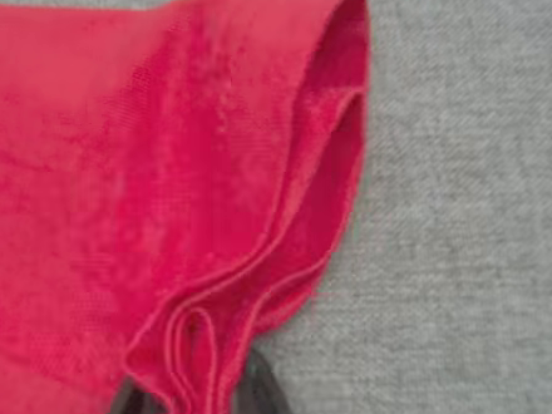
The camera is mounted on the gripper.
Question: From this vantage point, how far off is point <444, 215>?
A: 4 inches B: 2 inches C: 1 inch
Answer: A

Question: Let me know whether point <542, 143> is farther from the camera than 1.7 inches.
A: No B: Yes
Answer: B

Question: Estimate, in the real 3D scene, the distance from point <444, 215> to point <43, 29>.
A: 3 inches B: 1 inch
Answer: A

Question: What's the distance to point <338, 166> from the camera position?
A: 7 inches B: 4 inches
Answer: B

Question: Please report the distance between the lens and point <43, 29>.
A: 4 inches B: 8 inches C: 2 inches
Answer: A

